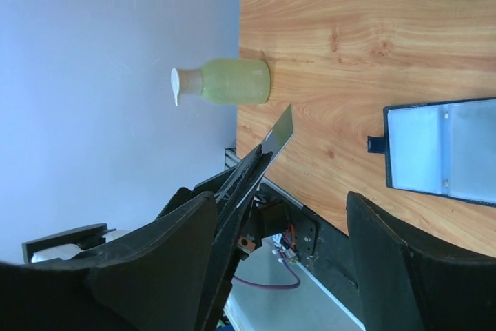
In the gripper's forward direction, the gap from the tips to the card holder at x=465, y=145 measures 12.0 centimeters.
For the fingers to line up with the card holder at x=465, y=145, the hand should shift 18.9 centimeters to the right.
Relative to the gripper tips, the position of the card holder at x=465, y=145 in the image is higher.
